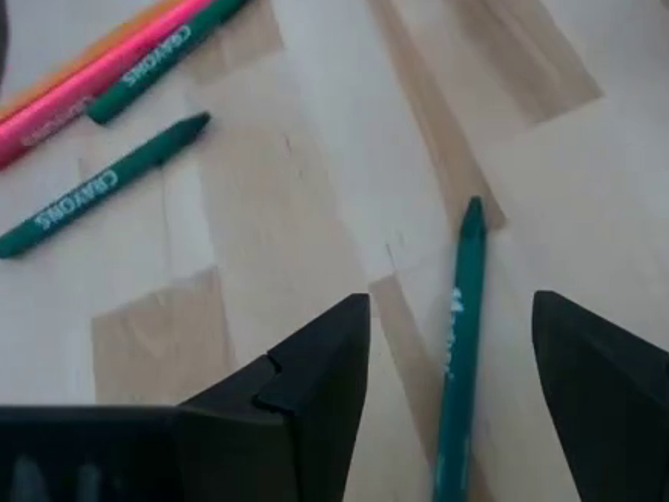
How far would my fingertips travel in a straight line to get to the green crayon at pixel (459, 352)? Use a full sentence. The green crayon at pixel (459, 352) lies roughly 0.020 m from the fingertips.
